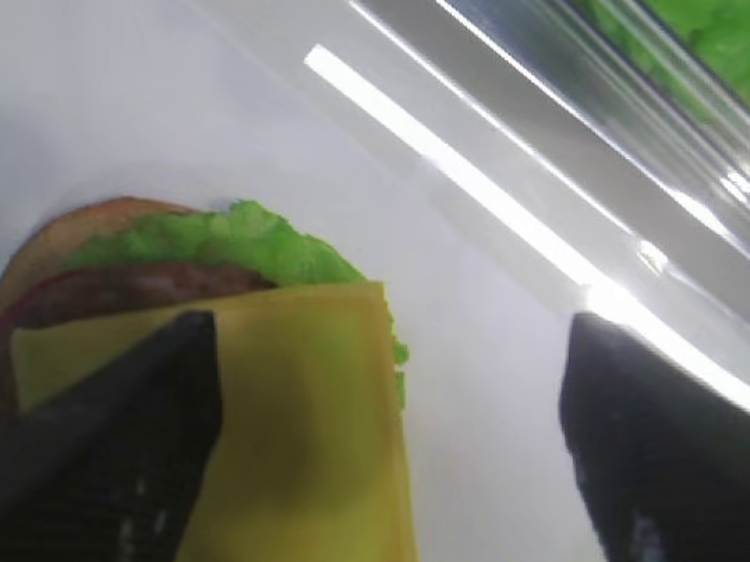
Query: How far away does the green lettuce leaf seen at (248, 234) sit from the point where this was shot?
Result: 0.192 metres
